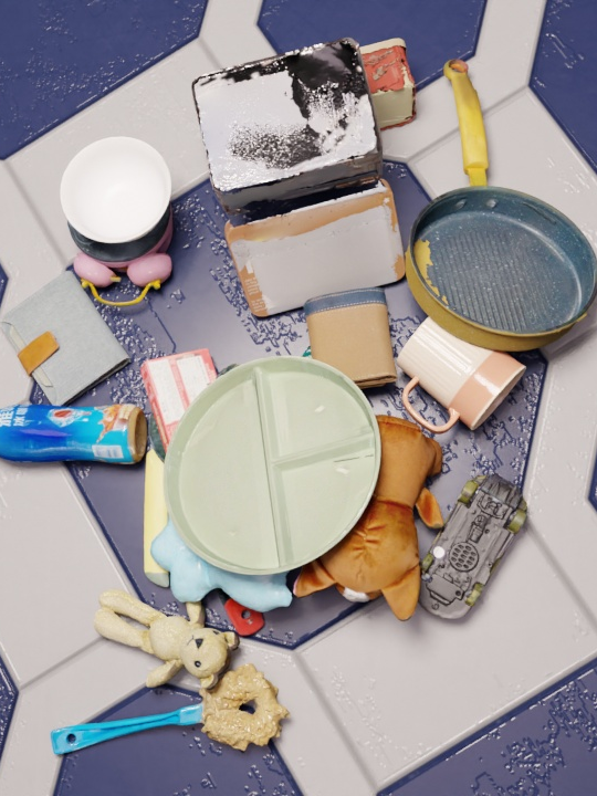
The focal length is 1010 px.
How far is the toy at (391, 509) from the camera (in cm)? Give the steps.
Endpoints: (405, 419), (347, 599)
Actual size ≈ 18.9 cm
Size in pixels = √((405 − 347)² + (599 − 419)²) = 189 px
Depth = focal length × actual size / size in pixels = 1010 × 18.9 / 189 = 101.0 cm
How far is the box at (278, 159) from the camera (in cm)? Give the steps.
Endpoints: (269, 57), (329, 294)
Actual size ≈ 25.3 cm
Size in pixels = √((329 − 269)² + (294 − 57)²) = 244 px
Depth = focal length × actual size / size in pixels = 1010 × 25.3 / 244 = 104.7 cm
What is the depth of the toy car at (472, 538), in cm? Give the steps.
Endpoints: (507, 481), (432, 614)
Actual size ≈ 15.5 cm
Size in pixels = √((507 − 432)² + (614 − 481)²) = 153 px
Depth = focal length × actual size / size in pixels = 1010 × 15.5 / 153 = 102.3 cm
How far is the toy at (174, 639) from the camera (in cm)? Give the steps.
Endpoints: (93, 622), (237, 645)
Actual size ≈ 15.1 cm
Size in pixels = √((237 − 93)² + (645 − 622)²) = 146 px
Depth = focal length × actual size / size in pixels = 1010 × 15.1 / 146 = 104.5 cm
